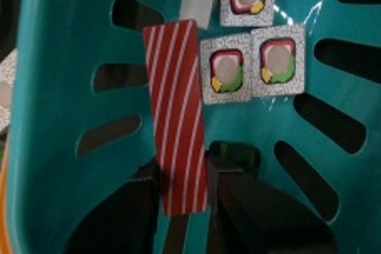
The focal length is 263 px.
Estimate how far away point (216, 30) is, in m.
0.20
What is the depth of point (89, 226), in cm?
8.2
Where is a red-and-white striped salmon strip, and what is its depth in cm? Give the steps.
Location: (177, 117)
Edge pixels: (153, 121), (201, 116)
Span in pixels = sqrt((201 - 153)^2 + (121 - 116)^2) = 48 px
Actual span: about 2.3 cm
Depth = focal length * actual span / span in pixels = 263 * 2.3 / 48 = 12.6 cm
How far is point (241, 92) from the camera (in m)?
0.18
